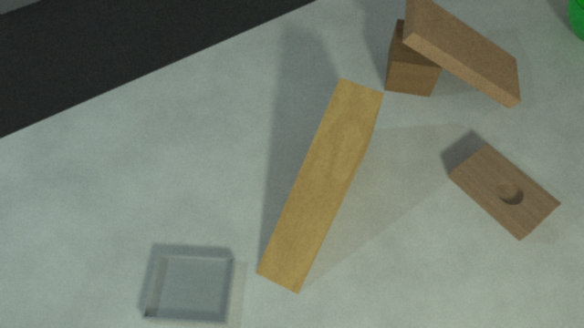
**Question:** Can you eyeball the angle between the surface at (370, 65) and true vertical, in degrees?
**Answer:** around 90°

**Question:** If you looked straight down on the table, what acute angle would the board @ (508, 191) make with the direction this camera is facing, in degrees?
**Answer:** around 37°

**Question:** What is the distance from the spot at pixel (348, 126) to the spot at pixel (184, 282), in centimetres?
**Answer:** around 19.8 cm

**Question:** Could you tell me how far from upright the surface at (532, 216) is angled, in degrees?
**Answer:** around 90°

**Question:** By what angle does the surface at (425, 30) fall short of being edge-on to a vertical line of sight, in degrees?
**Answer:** around 62°

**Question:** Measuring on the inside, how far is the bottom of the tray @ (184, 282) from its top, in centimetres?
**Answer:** around 0.8 cm

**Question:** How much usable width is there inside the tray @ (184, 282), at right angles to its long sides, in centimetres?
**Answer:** around 5.2 cm

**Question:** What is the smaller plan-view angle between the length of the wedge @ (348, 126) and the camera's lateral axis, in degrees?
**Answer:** around 64°

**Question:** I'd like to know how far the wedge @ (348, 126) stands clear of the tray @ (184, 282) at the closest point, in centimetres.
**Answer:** around 1.8 cm

